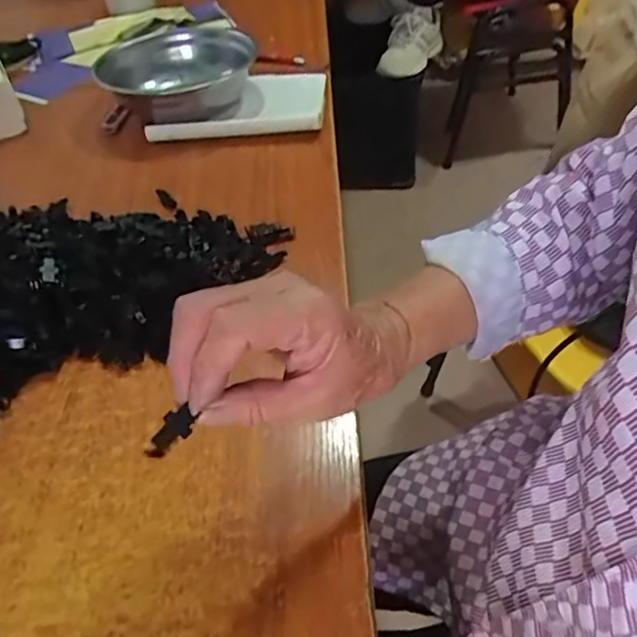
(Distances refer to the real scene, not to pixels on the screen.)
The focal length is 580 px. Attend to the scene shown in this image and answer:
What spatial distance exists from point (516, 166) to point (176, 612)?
5.303ft

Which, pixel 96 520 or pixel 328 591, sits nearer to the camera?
pixel 328 591

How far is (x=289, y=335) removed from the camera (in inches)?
10.03

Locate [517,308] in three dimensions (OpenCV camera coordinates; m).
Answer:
(0.122, -0.006, 0.358)

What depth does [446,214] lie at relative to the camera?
1.636 meters

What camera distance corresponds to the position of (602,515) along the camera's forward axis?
257 mm

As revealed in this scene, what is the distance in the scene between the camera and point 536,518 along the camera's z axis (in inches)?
12.42

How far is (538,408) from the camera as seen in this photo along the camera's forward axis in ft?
1.523

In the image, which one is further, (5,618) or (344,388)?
(5,618)

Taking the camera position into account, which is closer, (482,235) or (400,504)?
(482,235)

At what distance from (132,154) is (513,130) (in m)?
1.255

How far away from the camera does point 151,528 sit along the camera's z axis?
1.239 ft

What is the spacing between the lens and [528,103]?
1.625m

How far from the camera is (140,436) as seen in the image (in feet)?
1.414

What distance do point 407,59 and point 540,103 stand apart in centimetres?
48.6

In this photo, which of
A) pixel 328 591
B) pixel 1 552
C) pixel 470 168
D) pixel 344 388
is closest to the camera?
pixel 344 388

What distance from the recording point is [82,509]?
1.282 ft

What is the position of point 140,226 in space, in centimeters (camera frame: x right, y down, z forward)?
(-16.2, -8.3, 54.1)

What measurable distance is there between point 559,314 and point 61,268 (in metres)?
0.391

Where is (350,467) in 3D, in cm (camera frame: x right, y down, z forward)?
(2.2, 10.2, 39.3)

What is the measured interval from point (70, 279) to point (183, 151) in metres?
0.271

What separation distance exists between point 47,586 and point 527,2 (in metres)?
1.572

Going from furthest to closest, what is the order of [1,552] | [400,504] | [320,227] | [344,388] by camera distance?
[320,227], [400,504], [1,552], [344,388]
